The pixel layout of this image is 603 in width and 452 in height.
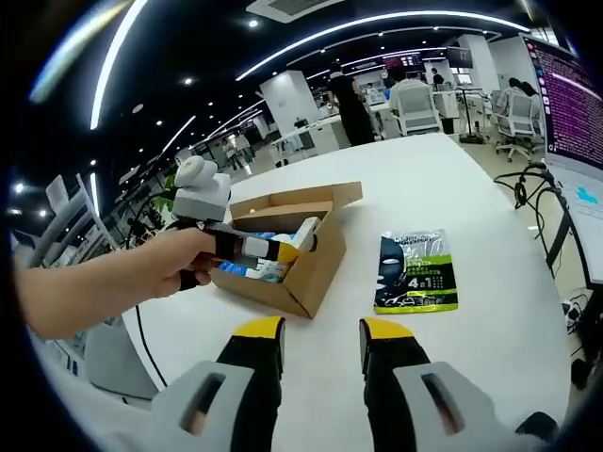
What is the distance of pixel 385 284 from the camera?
27.2 cm

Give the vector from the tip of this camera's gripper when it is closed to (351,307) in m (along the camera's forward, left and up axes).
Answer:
(0.139, -0.038, -0.055)

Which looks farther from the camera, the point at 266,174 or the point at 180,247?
the point at 266,174

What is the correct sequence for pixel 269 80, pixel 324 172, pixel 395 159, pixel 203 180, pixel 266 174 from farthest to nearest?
pixel 269 80 → pixel 266 174 → pixel 324 172 → pixel 395 159 → pixel 203 180

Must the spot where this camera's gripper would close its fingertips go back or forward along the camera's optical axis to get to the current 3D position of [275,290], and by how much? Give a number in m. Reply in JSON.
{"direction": "forward", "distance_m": 0.123}

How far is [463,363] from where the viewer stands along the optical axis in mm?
138

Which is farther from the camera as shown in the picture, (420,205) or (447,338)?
(420,205)

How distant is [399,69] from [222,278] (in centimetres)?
287.3

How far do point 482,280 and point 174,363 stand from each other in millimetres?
573

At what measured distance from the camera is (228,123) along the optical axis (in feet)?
15.453

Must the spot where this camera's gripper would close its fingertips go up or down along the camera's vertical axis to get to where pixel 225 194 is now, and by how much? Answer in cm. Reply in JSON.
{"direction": "up", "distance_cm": 9.7}

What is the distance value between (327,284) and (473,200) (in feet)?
1.176

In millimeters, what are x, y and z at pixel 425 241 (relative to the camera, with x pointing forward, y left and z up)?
(303, -184, -19)

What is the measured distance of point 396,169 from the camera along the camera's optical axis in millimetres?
569

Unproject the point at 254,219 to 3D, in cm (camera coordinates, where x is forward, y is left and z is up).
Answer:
(43.6, 14.3, 2.4)

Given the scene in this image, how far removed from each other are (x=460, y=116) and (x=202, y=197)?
5392 millimetres

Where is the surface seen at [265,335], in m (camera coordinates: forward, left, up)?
(0.084, 0.025, -0.051)

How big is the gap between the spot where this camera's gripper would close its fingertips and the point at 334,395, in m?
0.143

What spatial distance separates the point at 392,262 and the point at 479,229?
0.180 meters

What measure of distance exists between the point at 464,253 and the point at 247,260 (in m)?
0.318

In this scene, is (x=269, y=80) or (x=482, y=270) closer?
(x=482, y=270)

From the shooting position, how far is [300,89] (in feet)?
14.911

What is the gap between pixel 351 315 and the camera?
256mm

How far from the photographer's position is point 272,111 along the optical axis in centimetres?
484.0

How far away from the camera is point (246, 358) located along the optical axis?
0.065 m

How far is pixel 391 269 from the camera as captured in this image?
0.289m

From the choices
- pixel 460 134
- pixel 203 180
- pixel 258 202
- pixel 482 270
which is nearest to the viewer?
pixel 203 180
